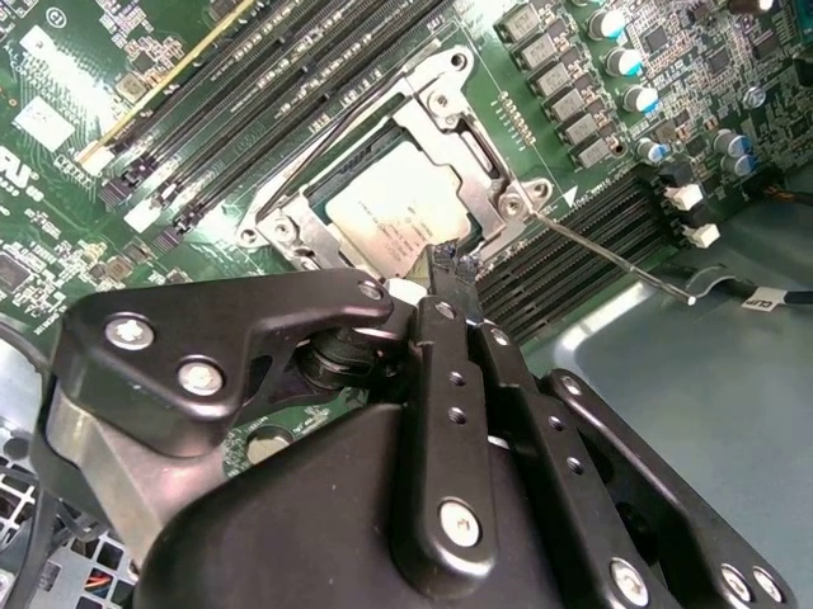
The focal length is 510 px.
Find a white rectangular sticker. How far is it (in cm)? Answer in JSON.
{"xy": [41, 121], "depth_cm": 15.5}
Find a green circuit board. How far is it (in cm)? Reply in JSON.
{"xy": [69, 51], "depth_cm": 14.7}
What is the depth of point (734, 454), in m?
0.150
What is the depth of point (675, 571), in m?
0.084
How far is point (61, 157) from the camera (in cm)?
16.0
